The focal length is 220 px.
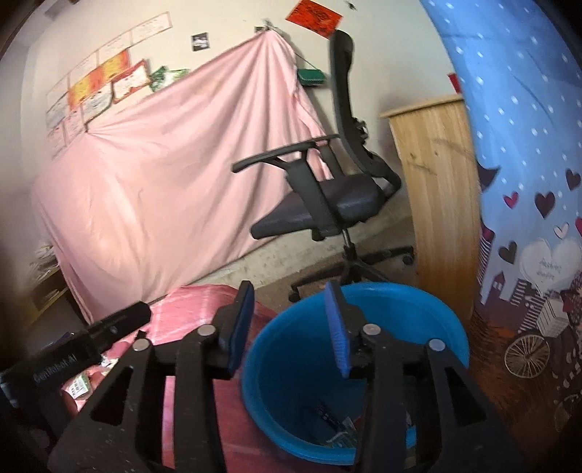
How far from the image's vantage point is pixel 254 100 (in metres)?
1.036

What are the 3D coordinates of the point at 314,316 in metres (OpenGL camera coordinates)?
(0.042, -0.129, -0.325)

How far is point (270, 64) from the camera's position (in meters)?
0.979

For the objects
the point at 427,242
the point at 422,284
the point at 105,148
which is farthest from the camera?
the point at 105,148

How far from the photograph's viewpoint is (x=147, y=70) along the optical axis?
0.863 m

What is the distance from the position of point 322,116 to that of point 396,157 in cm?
56.7

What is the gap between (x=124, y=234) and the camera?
1.037 m

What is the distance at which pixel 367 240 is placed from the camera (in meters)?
1.377

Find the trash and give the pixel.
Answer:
[338, 426]

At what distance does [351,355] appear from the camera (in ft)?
0.215

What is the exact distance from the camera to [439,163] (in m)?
0.439

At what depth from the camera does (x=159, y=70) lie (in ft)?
2.906

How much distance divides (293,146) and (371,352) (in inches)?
20.23

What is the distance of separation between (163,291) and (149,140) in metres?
0.877

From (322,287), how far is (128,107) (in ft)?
4.909

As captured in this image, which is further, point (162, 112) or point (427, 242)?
point (162, 112)

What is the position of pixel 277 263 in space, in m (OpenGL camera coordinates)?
(-0.057, -0.190, -1.335)

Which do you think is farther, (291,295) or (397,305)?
(291,295)
